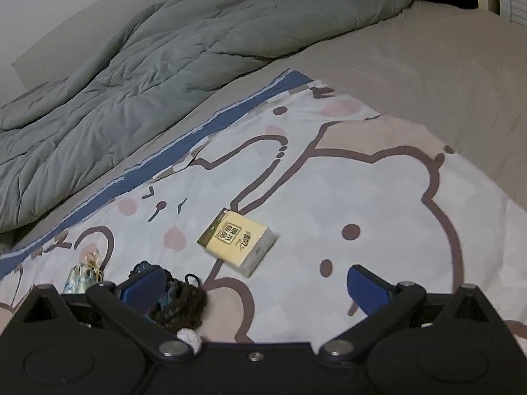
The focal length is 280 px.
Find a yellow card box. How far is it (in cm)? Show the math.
Position in the image: (238, 237)
Opposite edges: (223, 261), (251, 219)
Apparent span = √((251 − 223)² + (261 − 219)²) = 50 px
Actual span ≈ 5.1 cm
Depth = focal length × actual span / apparent span = 280 × 5.1 / 50 = 28.6 cm
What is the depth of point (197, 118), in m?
0.565
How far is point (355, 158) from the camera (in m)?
0.320
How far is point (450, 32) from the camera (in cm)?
47.7
